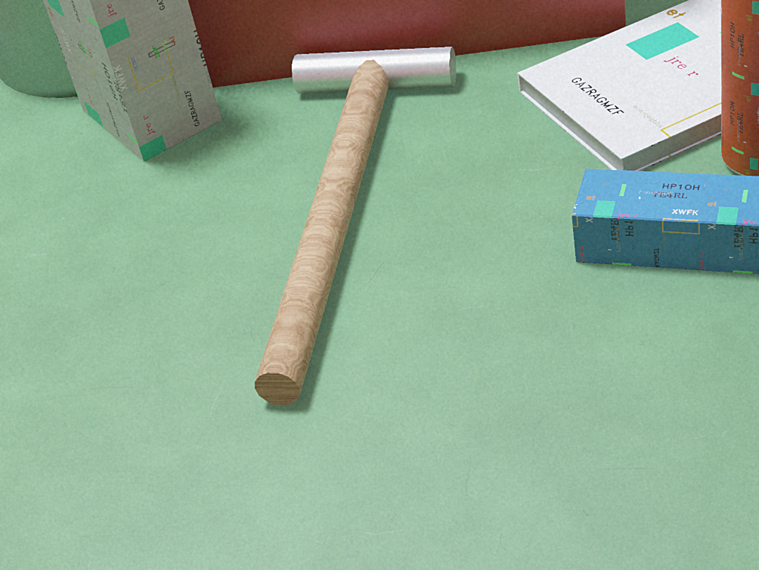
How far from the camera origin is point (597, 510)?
26.05 inches

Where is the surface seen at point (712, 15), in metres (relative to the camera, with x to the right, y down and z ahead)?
(0.224, -0.181, 0.939)

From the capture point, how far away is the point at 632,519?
25.77 inches

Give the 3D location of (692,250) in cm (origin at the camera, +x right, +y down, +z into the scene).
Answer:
(17.2, -1.9, 76.6)

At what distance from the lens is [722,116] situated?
820 millimetres

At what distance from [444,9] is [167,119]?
0.204m

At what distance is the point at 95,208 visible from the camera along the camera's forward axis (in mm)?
914

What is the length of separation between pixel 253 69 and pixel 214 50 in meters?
0.031

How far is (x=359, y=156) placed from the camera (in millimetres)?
876

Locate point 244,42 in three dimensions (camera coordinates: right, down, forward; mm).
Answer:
(-94, -170, 979)

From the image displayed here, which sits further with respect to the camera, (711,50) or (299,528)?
(711,50)

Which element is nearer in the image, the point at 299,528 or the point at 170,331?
the point at 299,528

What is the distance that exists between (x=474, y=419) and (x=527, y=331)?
0.227 feet

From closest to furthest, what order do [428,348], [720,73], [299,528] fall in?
1. [299,528]
2. [428,348]
3. [720,73]

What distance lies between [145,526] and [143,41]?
34.5 centimetres

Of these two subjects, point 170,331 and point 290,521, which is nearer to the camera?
point 290,521

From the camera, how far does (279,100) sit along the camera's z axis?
0.976 meters

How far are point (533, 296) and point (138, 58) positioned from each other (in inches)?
12.31

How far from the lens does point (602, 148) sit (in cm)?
85.9

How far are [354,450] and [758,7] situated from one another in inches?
12.57

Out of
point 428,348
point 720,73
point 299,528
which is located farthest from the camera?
point 720,73

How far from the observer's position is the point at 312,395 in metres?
0.751

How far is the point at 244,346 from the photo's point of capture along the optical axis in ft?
2.591
